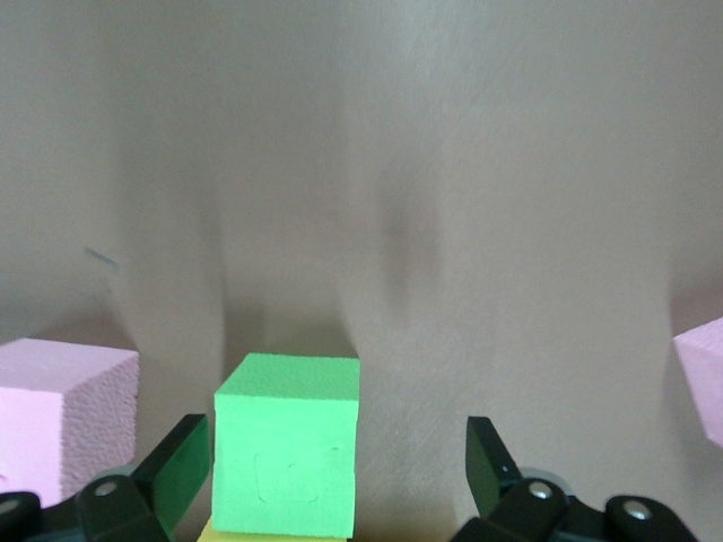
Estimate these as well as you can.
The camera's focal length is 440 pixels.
(1) Calculate the distance from the spot at [360, 155] to the green block near [288, 457]. Roughly is fine.
Solution: ~146 millimetres
(2) Calculate the distance from the spot at [302, 233] to the spot at [410, 506]. Roughly is fine.
Solution: ~164 millimetres
(3) Calculate the distance from the spot at [199, 119] to the spot at [61, 499]. Roughly is fine.
Solution: ~183 millimetres
(4) Calculate the distance from the spot at [189, 45] to the spot at [52, 322]. Roughly is fine.
Solution: ~162 millimetres
